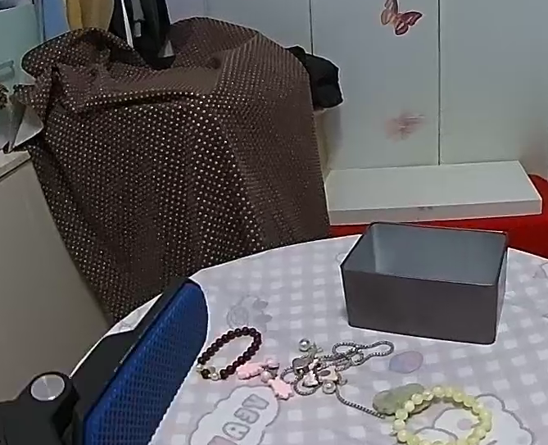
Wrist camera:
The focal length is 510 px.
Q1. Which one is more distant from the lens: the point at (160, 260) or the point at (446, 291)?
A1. the point at (160, 260)

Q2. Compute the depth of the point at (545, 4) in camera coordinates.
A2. 49.3 in

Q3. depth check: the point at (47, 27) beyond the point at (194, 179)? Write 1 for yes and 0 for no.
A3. 1

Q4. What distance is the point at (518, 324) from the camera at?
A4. 17.0 in

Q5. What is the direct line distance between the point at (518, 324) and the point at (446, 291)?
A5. 3.6 in

